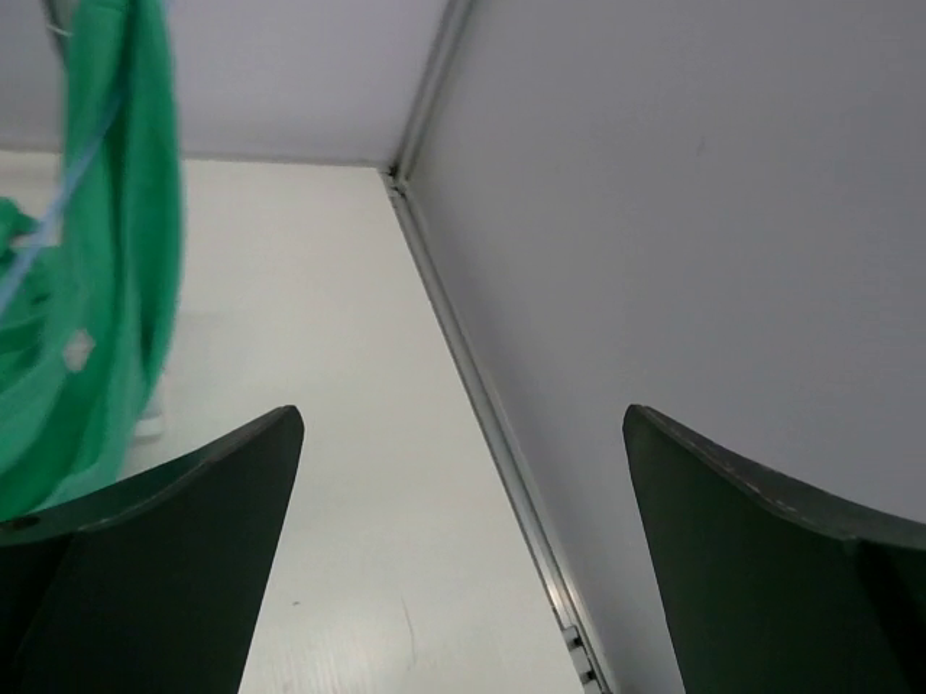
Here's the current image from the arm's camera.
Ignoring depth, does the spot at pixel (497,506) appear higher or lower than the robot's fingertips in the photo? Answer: lower
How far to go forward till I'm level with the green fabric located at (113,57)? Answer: 19.5 cm
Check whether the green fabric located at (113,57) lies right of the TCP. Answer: no
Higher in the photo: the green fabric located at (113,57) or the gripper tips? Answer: the green fabric located at (113,57)
